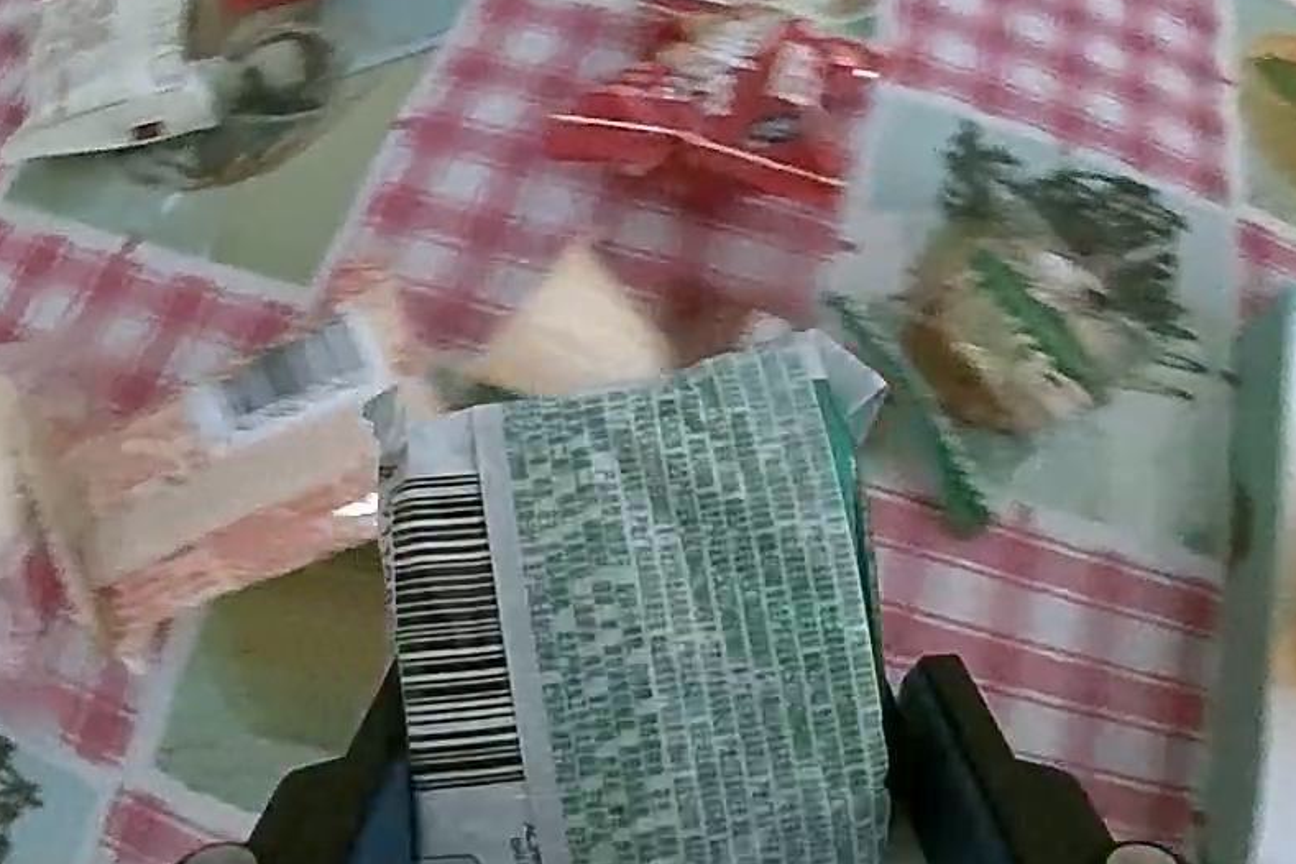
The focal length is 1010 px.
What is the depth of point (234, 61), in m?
0.276
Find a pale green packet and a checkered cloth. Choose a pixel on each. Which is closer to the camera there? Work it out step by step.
Pale green packet: pixel (633, 583), depth ≈ 10.1 cm
Checkered cloth: pixel (1061, 20), depth ≈ 30.8 cm
Comparison: 10.1 < 30.8
Closer: pale green packet
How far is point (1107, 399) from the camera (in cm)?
25.4
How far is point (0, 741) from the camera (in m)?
0.194
